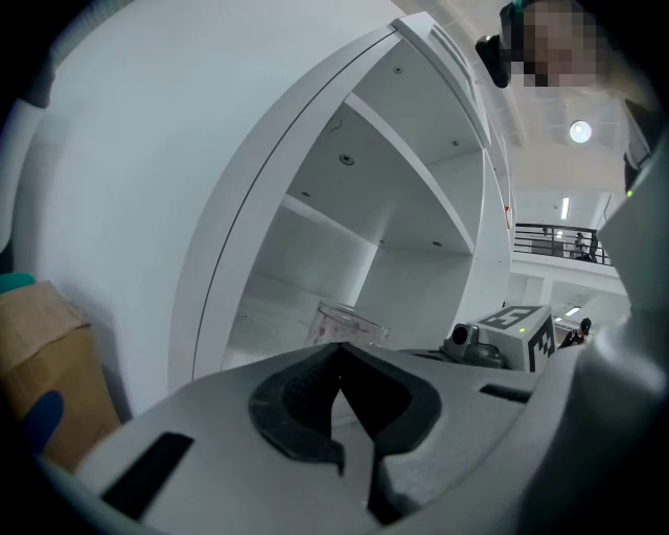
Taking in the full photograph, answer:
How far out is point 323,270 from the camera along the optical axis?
361 mm

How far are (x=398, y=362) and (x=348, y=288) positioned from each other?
0.323 meters

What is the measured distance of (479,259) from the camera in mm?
697

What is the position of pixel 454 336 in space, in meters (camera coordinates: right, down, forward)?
(0.125, 0.075, 0.136)

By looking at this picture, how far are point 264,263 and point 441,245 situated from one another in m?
0.319

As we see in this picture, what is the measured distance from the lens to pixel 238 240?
0.217ft

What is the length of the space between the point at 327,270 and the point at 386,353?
28.7cm

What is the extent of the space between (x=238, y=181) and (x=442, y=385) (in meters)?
0.127

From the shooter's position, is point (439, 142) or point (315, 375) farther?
point (439, 142)

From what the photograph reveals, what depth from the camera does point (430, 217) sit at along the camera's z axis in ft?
0.554

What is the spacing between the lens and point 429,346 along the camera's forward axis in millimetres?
209

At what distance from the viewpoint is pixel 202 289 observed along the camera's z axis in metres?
0.061

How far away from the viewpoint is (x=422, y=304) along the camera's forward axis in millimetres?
244

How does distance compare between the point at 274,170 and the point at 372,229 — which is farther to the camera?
the point at 372,229

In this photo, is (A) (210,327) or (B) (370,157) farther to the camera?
(B) (370,157)

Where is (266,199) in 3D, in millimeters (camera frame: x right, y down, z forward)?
(-33, -32, 69)

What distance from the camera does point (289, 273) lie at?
326mm
